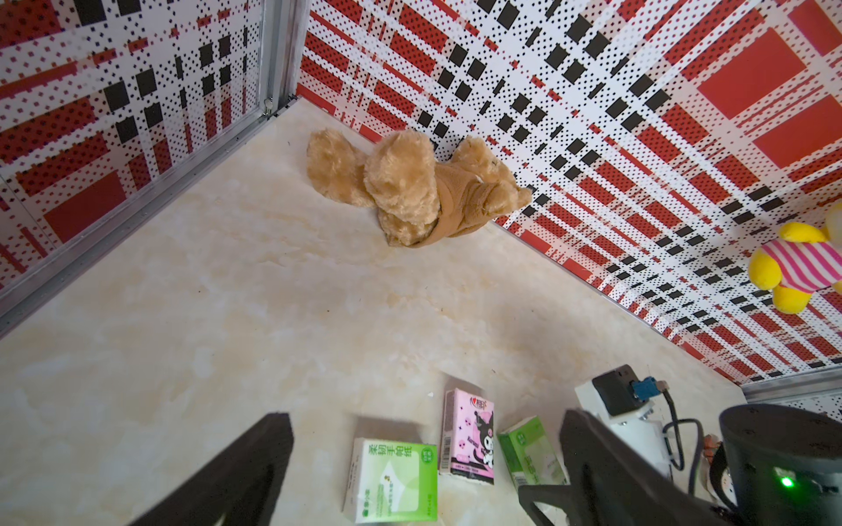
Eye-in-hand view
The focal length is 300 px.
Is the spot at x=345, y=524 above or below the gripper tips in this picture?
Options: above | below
below

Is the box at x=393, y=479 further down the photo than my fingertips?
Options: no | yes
yes

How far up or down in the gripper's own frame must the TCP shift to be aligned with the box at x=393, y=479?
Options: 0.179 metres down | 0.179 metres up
0.179 metres down

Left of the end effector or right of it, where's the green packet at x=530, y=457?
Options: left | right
right

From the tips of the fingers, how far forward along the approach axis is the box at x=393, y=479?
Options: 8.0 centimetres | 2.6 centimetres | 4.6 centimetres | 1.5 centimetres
8.0 centimetres

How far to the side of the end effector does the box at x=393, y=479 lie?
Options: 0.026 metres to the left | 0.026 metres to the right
0.026 metres to the left

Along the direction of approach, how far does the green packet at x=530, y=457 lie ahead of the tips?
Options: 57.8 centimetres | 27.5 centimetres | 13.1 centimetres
13.1 centimetres

